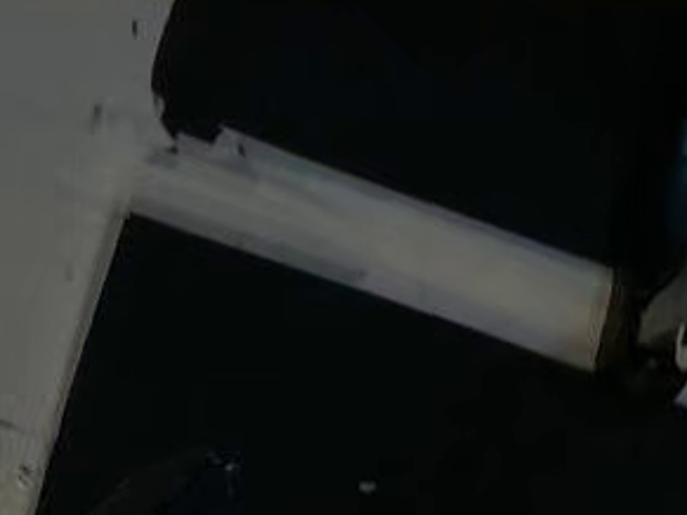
- How far does the point at (669, 145) sit from the point at (258, 268)? Give it in inches. Leave out the unit.
= 11.0
- Depth to the point at (345, 343), please. Give it in inches. Leave out the unit.
= 25.7
- What's the distance to the point at (12, 492) from the camera position? Give it in inches. Leave out the unit.
= 27.3
